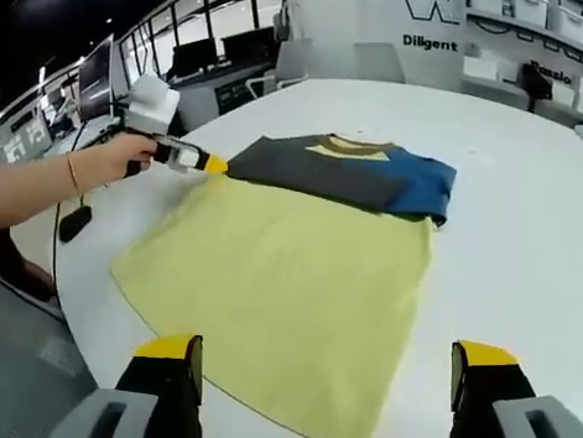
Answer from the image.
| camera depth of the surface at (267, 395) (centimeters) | 16.3 |
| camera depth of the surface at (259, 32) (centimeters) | 274.0 |
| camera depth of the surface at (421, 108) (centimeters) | 61.2 |
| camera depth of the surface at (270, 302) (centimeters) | 23.0 |
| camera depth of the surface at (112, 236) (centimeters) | 35.9 |
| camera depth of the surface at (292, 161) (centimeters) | 42.2 |
